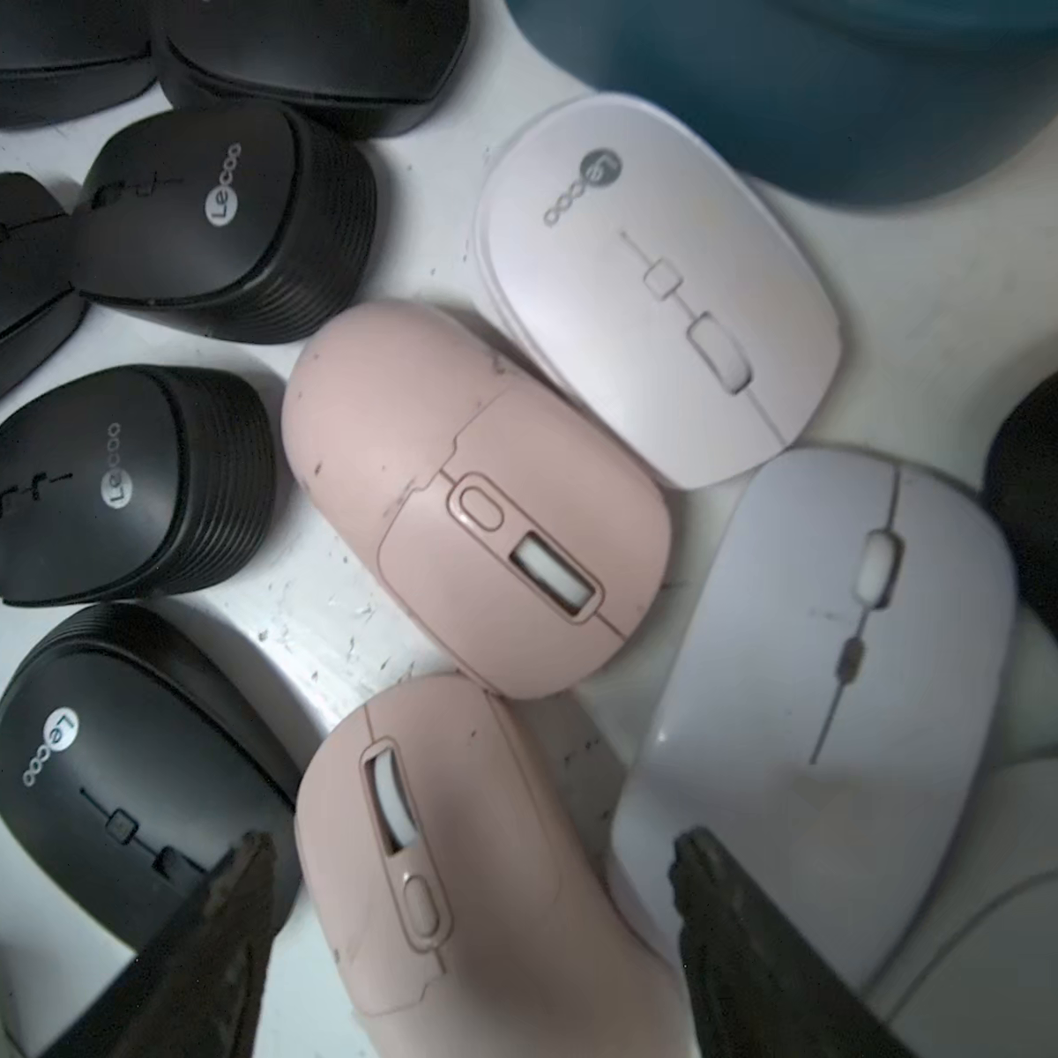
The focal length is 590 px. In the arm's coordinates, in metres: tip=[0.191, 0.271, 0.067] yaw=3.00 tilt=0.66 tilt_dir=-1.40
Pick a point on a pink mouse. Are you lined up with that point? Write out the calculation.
Pink mouse: pixel (441, 870)
Spot straight below the gripper: (507, 814)
Offset right in the picture: about -0.012 m
Offset up in the picture: about -0.009 m
Picture right, in the arm's axes = (cos(yaw), sin(yaw)) = (cos(3.00), sin(3.00)) = (-0.990, 0.141)
Picture up, in the arm's axes = (-sin(yaw), cos(yaw)) = (-0.141, -0.990)
Move = offset right * picture right + offset up * picture up = -0.012 * (-0.990, 0.141) + (-0.009) * (-0.141, -0.990) = (0.013, 0.007) m
New position = tip + move = (0.191, 0.271) + (0.013, 0.007) = (0.204, 0.278) m
Length of the move = sqrt(0.013^2 + 0.007^2) = 0.015 m
Lined up (within 0.02 m)? 0.015 < 0.02, so yes
